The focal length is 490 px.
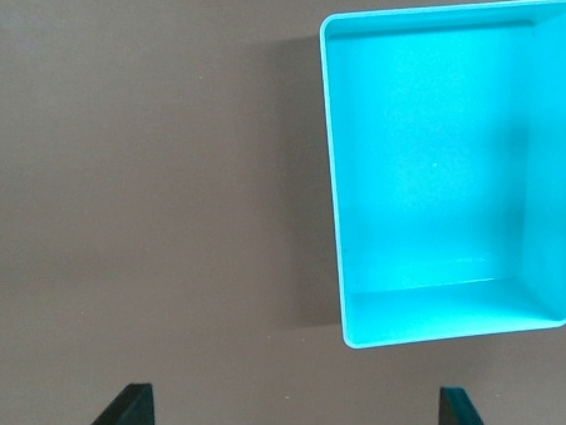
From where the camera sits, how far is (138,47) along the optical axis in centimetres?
51.1

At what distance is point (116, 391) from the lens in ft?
2.08

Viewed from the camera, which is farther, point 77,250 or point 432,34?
point 77,250

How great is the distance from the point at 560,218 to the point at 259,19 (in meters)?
0.37

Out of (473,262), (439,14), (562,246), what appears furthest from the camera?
(473,262)

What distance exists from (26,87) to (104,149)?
3.77 inches

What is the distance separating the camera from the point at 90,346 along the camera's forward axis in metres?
0.61

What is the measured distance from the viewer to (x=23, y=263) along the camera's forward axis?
58.5 cm

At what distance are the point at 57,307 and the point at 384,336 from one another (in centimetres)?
38.7

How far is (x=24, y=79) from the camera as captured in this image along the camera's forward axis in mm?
525

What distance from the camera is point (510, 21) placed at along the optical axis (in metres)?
0.49

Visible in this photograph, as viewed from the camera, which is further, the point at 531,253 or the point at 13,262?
the point at 13,262

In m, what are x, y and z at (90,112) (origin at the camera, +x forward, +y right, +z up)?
(0.532, -0.200, 0.105)

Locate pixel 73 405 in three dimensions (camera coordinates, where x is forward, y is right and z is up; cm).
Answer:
(64.2, -26.6, -24.7)

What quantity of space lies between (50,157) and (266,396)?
0.39 meters

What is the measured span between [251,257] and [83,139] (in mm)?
221

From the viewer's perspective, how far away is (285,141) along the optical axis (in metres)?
0.53

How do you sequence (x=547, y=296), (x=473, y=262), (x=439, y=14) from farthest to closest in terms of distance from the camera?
(x=473, y=262) → (x=547, y=296) → (x=439, y=14)

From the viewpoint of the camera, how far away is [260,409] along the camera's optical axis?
63.8 cm

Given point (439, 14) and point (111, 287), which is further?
point (111, 287)

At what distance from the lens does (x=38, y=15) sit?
1.661 feet

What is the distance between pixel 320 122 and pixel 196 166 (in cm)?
14.4

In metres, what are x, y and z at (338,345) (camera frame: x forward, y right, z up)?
(0.607, 0.070, -0.168)
